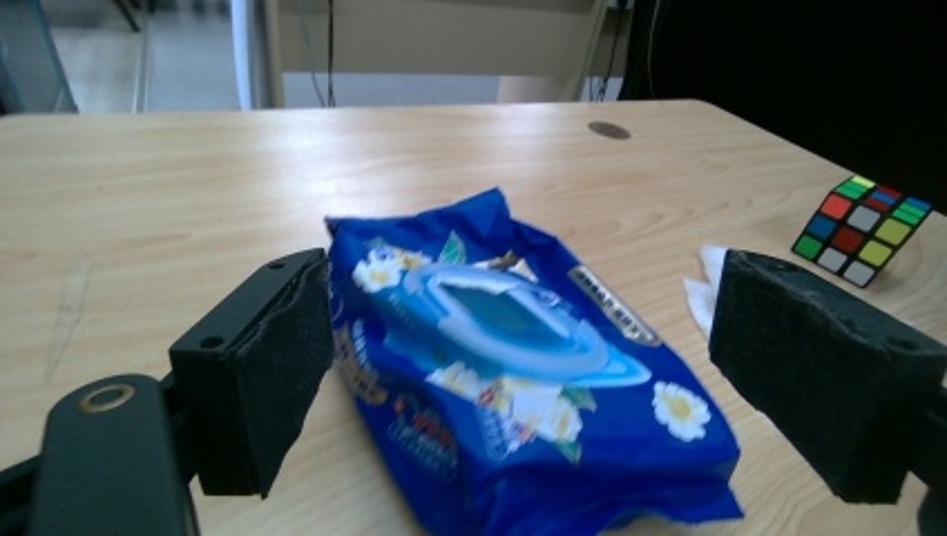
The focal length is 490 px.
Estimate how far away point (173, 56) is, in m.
2.372
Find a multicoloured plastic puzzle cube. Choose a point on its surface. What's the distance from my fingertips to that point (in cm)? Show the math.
Where the fingertips would meet: pixel (516, 276), depth ≈ 11.2 cm
Multicoloured plastic puzzle cube: pixel (865, 219), depth ≈ 34.4 cm
Forward = object depth − fingertip depth = 34.4 − 11.2 = 23.2 cm
Right of the fingertips ≈ 27.1 cm
Down from the fingertips ≈ -3.6 cm
Distance = √(forward² + right² + down²) = √(23.2² + 27.1² + (-3.6)²) = 35.9 cm
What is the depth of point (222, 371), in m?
0.065
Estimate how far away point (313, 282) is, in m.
0.090
